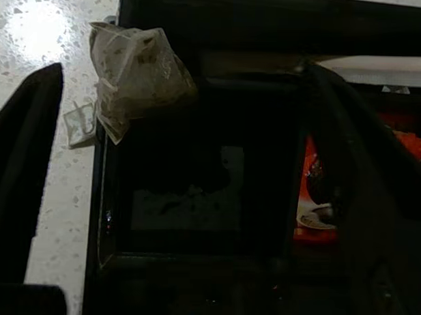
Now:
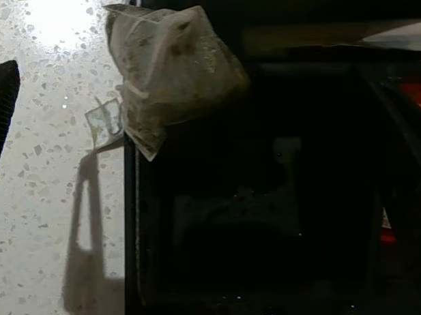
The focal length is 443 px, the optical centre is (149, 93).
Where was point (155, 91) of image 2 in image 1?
[123, 87]
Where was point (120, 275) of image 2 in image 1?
[82, 257]
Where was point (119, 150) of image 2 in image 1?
[90, 148]
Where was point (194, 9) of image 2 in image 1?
[156, 30]
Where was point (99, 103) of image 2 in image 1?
[77, 107]
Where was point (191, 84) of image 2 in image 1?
[151, 86]
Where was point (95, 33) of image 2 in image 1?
[77, 46]
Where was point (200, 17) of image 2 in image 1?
[161, 36]
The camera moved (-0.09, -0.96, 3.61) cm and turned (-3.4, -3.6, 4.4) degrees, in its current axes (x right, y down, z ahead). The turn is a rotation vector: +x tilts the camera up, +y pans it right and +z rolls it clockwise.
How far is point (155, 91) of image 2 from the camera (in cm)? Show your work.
Match in image 1: (123, 87)
Lens distortion: small
With the camera's turn undone = (123, 87) rotated by (3.4, 3.6, -4.4) degrees = (149, 62)
Shift in y = 62 - 91 = -29 px
Pixels from centre = 62 - 93 = -31 px
Depth = (focal length · move down - pixels from centre · move ahead) / shift = (443 · (-0.96) - (-31) · 3.61) / (-29) = (-425.28 - (-111.91)) / (-29) = -313.37 / (-29) = 10.8 cm
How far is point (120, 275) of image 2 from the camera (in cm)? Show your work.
Match in image 1: (82, 257)
Lens distortion: small
With the camera's turn undone = (82, 257) rotated by (3.4, 3.6, -4.4) degrees = (123, 230)
Shift in y = 230 - 275 = -45 px
Pixels from centre = 230 - 93 = 137 px
Depth = (focal length · move down - pixels from centre · move ahead) / shift = (443 · (-0.96) - 137 · 3.61) / (-45) = (-425.28 - 494.57) / (-45) = -919.85 / (-45) = 20.4 cm
